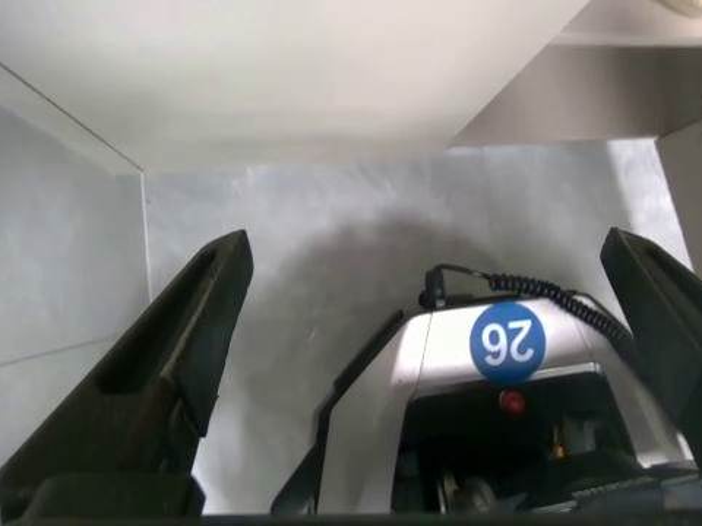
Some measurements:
Q1. How far is the surface at (515, 218) from me, looking through this camera?
A1. 79.3 centimetres.

Q2. How far from the camera would you say the surface at (120, 231) is?
A2. 65.8 centimetres.

Q3. depth from camera for the surface at (350, 158)
A3. 60.0 centimetres.

Q4. What distance is the surface at (538, 205) from the camera at?
A4. 79.9 centimetres.

Q5. Camera-to-surface at (165, 212) range?
A5. 73.2 centimetres.

Q6. Find the depth of the surface at (518, 271).
A6. 79.1 centimetres.

